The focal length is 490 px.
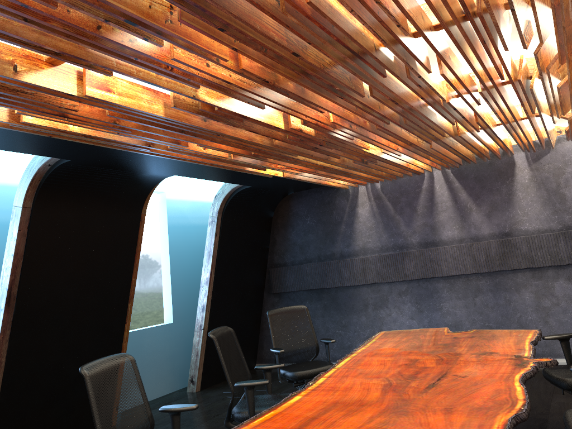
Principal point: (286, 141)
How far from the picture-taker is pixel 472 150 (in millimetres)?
6571

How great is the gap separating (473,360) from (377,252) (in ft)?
14.5

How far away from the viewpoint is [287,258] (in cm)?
909

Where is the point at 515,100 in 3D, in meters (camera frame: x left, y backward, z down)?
(-3.19, -6.79, -0.56)

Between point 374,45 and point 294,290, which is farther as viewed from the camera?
point 294,290

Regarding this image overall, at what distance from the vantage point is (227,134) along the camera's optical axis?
4441mm

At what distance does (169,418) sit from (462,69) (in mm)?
5621

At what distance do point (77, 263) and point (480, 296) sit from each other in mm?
5656

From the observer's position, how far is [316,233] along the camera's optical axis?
8873 millimetres

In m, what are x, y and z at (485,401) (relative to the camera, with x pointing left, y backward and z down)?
(-1.13, -2.77, 1.47)

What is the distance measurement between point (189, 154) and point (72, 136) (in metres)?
1.29

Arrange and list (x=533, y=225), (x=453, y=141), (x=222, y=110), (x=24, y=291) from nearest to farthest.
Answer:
(x=222, y=110) → (x=24, y=291) → (x=453, y=141) → (x=533, y=225)

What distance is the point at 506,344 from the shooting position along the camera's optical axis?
4283 mm

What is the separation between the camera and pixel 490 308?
7220 millimetres

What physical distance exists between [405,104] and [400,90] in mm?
332

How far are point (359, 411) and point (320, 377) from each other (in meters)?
1.06

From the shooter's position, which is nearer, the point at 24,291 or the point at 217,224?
the point at 24,291

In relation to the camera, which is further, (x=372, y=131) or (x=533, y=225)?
(x=533, y=225)

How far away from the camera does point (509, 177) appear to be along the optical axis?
738 centimetres

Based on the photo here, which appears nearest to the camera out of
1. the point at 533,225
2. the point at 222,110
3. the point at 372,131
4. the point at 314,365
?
the point at 222,110

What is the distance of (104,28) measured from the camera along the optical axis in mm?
2506

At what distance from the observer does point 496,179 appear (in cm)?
747

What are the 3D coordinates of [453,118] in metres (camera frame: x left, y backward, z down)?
(-1.73, -5.06, -0.23)
